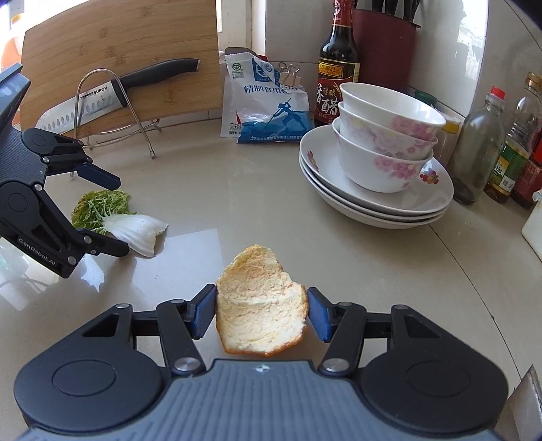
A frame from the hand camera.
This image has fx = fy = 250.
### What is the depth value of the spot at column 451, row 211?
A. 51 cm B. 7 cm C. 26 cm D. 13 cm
C.

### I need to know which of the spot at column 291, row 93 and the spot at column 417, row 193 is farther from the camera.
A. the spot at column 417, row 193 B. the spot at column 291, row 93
B.

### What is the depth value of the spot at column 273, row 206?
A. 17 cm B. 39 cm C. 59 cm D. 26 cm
D.

